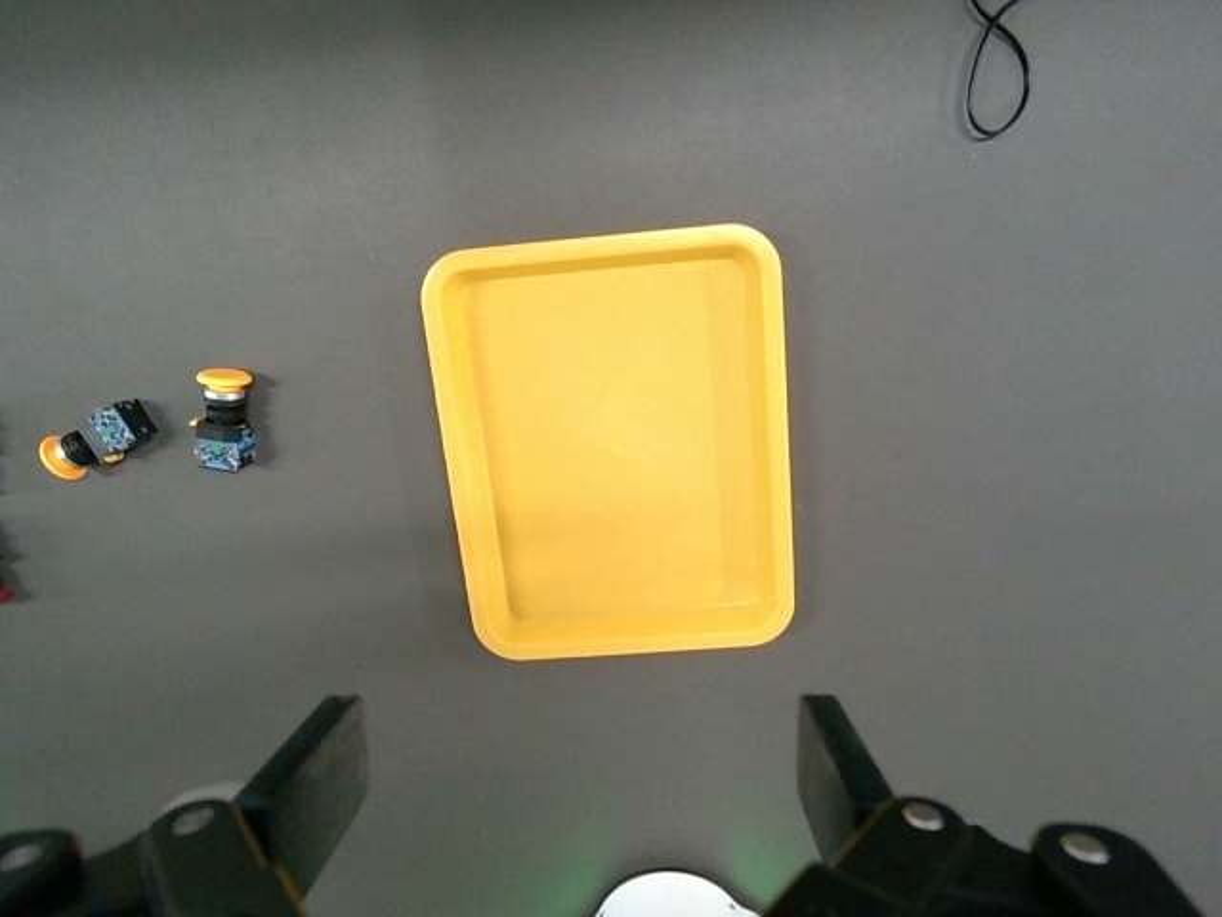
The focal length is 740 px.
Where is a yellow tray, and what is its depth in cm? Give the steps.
Pixel: (608, 371)
Endpoints: (597, 237), (632, 652)
Apparent size = √((632 - 597)² + (652 - 237)²) = 416 px
Real size ≈ 33.4 cm
Distance = focal length · real size / apparent size = 740 · 33.4 / 416 = 59.4 cm
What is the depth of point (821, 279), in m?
0.559
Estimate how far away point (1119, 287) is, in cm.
54.8
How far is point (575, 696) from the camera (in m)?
0.659
